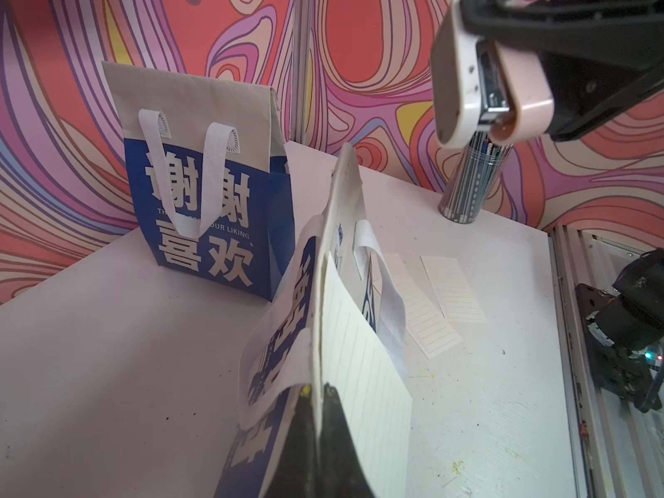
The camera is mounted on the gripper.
Q1. Which would the camera see as farther away: the small pink-white stapler at <474, 86> or point <130, 324>? Return JSON.
A1. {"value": "point <130, 324>"}

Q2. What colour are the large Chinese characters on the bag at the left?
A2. The large characters are white.

Q3. Quick one: depth of point <445, 413> in metres? Round it. Return JSON.
A3. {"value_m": 0.35}

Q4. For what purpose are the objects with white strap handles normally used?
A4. They are normally used for carrying items such as gifts or purchases.

Q5. Checking: how far is point <445, 413> from the small pink-white stapler at <474, 86> in metres? Round it. Return JSON.
A5. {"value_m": 0.34}

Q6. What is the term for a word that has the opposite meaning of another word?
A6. Such a word is called an antonym.

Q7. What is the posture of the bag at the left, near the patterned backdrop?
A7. Standing upright

Q8. is the camera less than 0.2 m away from point <517, 418>
Return JSON.
A8. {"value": false}

